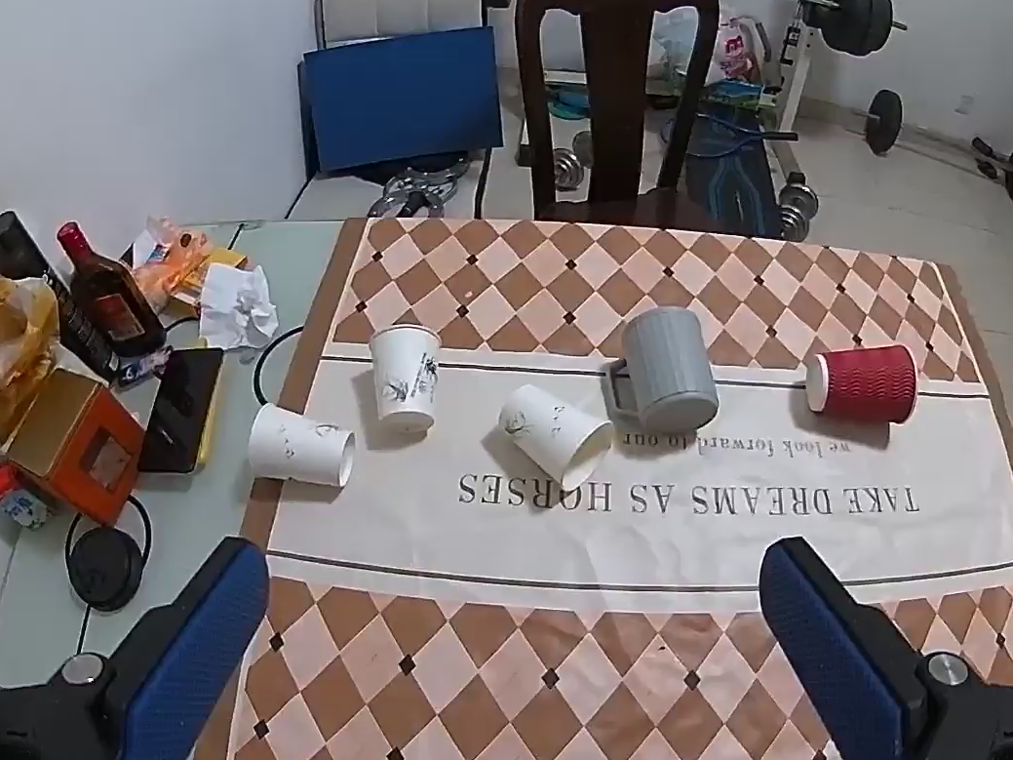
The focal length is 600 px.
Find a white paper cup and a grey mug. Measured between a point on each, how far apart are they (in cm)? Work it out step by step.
White paper cup: pixel (405, 379), depth ~ 57.2 cm
Grey mug: pixel (668, 369), depth ~ 55.2 cm
Difference across the image ~ 25.0 cm
Depth difference = 57.2 - 55.2 = 2.0 cm
Straight-line distance = sqrt(difference across the image**2 + depth difference**2) = sqrt(25.0**2 + 2.0**2) = 25.1 cm
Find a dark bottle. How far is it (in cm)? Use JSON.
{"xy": [102, 300], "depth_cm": 58.7}
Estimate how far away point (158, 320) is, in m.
0.71
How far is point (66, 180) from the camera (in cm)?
55.9
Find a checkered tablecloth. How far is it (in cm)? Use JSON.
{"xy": [604, 681], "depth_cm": 45.7}
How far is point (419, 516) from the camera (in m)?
0.55
